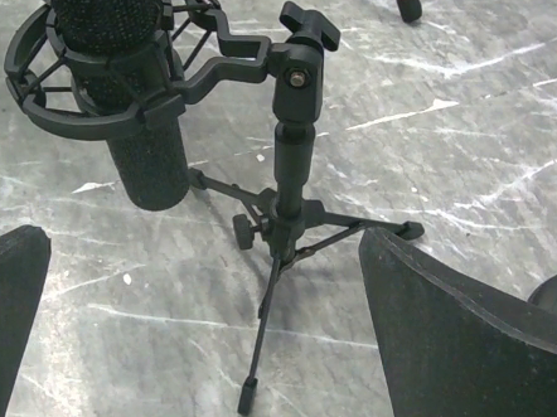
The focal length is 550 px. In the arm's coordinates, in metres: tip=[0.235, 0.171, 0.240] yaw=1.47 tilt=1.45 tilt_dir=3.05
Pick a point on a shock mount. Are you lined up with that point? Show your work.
Shock mount: pixel (256, 58)
Going straight down, the gripper lands at: (233, 404)
Offset right in the image ≈ 0.018 m
Offset up in the image ≈ 0.094 m
Image right, in the arm's axes = (cos(yaw), sin(yaw)) = (cos(1.47), sin(1.47)) = (0.101, 0.995)
Image up, in the arm's axes = (-sin(yaw), cos(yaw)) = (-0.995, 0.101)
Move = offset right · image right + offset up · image up = 0.018 · (0.101, 0.995) + 0.094 · (-0.995, 0.101) = (-0.092, 0.027) m
Target = tip + move = (0.235, 0.171) + (-0.092, 0.027) = (0.143, 0.198) m
Length of the move = √((-0.092)² + 0.027²) = 0.096 m
Lined up (within 0.02 m)? 0.096 ≥ 0.02, so no
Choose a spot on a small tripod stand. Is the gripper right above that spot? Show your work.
Small tripod stand: pixel (286, 216)
Going straight down, the gripper lands at: (233, 404)
Offset right in the image ≈ 0.034 m
Offset up in the image ≈ 0.083 m
Image right, in the arm's axes = (cos(yaw), sin(yaw)) = (cos(1.47), sin(1.47)) = (0.101, 0.995)
Image up, in the arm's axes = (-sin(yaw), cos(yaw)) = (-0.995, 0.101)
Move = offset right · image right + offset up · image up = 0.034 · (0.101, 0.995) + 0.083 · (-0.995, 0.101) = (-0.079, 0.042) m
Target = tip + move = (0.235, 0.171) + (-0.079, 0.042) = (0.156, 0.213) m
Length of the move = √((-0.079)² + 0.042²) = 0.089 m
Lined up (within 0.02 m)? 0.089 ≥ 0.02, so no
